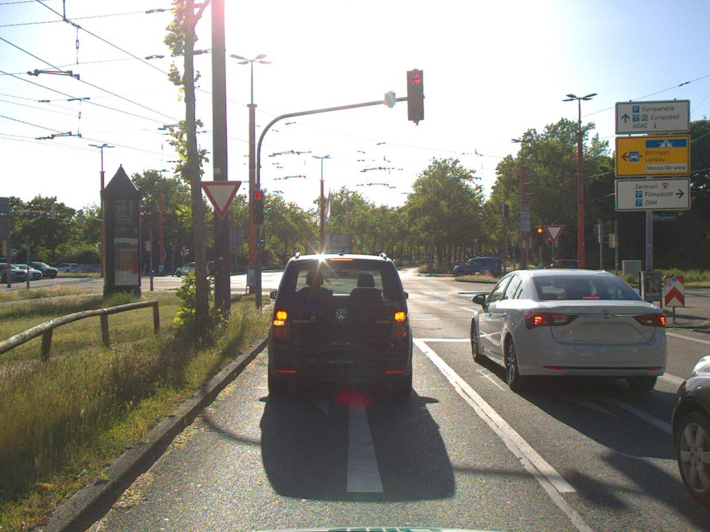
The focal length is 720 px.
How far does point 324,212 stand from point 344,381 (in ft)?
234

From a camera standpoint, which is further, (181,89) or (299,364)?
(181,89)

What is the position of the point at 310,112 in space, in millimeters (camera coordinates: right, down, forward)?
(-1104, -3623, 17671)

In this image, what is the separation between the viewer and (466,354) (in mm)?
12312

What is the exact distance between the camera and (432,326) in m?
18.0

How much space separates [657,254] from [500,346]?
66.3 meters

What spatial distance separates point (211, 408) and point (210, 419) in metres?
0.44

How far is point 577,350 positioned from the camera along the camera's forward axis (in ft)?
26.7

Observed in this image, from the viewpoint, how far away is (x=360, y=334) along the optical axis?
8.03 m

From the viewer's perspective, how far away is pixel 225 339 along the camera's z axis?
41.2 feet

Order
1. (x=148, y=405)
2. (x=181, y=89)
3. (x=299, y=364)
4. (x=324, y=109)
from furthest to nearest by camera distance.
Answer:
1. (x=324, y=109)
2. (x=181, y=89)
3. (x=299, y=364)
4. (x=148, y=405)

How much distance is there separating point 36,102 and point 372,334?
59.8ft

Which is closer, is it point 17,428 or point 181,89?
point 17,428

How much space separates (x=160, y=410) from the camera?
6703 mm

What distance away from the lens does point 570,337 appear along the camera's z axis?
27.0ft

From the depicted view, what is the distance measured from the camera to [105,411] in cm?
647

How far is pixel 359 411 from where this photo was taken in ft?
25.0

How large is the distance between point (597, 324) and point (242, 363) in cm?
481

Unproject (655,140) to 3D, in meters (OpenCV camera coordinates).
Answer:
(9.34, -3.72, 22.37)

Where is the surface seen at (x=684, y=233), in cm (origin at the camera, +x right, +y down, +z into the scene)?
(3046, -287, 6645)

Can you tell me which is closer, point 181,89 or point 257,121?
point 181,89

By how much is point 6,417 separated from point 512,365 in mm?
6107

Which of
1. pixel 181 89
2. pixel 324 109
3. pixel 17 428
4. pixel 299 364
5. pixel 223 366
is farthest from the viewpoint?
pixel 324 109
